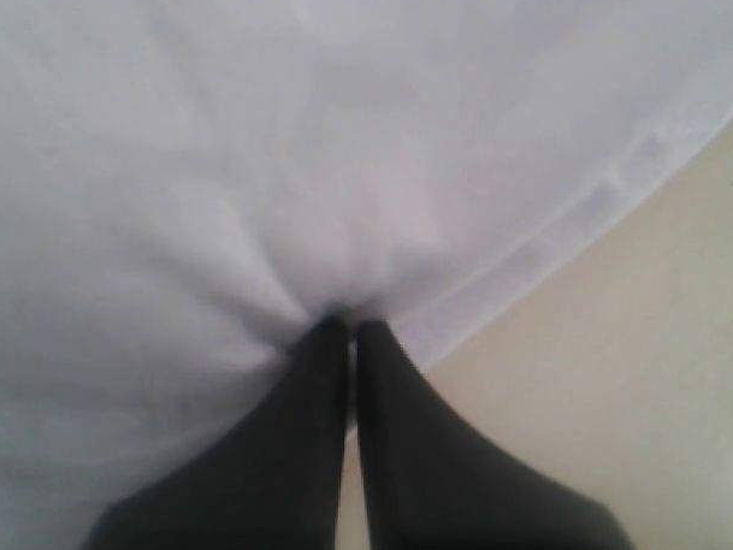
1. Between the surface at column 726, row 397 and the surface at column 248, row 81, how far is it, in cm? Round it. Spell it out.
eighteen centimetres
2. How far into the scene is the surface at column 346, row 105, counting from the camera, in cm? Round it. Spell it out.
twelve centimetres
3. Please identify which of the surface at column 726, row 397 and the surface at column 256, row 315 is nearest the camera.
the surface at column 256, row 315
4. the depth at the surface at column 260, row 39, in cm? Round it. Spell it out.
eleven centimetres
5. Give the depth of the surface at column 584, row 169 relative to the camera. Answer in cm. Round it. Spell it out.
fifteen centimetres
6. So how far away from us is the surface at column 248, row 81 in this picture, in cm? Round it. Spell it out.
eleven centimetres
